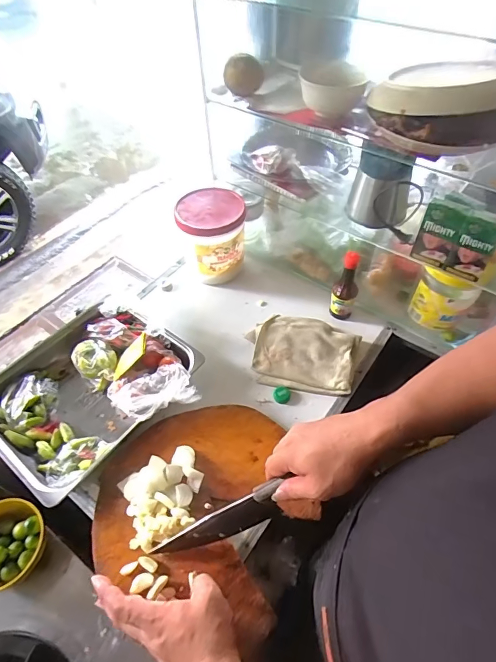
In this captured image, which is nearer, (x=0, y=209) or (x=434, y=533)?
(x=434, y=533)

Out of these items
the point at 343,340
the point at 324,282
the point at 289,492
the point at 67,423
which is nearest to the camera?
the point at 289,492

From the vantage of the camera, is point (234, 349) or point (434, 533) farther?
point (234, 349)

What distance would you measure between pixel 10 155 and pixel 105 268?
836 millimetres

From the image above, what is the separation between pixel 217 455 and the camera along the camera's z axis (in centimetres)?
60.7

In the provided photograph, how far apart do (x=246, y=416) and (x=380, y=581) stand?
1.224ft

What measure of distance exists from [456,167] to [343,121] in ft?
0.65

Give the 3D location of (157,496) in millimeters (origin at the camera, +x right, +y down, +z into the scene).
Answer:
(-129, 234, 555)

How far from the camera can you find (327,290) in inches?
32.49

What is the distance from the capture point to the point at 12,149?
2302 mm

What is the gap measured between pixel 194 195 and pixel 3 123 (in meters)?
2.11

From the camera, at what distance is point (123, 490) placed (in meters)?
0.57

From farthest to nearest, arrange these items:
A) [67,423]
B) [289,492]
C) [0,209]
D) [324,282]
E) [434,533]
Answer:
[0,209], [324,282], [67,423], [289,492], [434,533]

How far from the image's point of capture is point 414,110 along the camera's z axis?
0.51 metres

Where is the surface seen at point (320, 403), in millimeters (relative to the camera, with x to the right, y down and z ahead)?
(126, 126, 677)

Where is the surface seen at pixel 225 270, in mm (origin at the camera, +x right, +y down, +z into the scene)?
(-47, -126, 823)

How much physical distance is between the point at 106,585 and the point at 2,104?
8.423 feet

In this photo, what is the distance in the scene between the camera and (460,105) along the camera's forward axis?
496 mm

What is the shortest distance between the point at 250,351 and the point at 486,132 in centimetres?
49.0

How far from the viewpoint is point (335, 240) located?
0.83 meters

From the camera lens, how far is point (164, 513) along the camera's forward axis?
0.55m

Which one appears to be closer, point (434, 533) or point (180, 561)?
point (434, 533)

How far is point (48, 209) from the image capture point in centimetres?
252.7
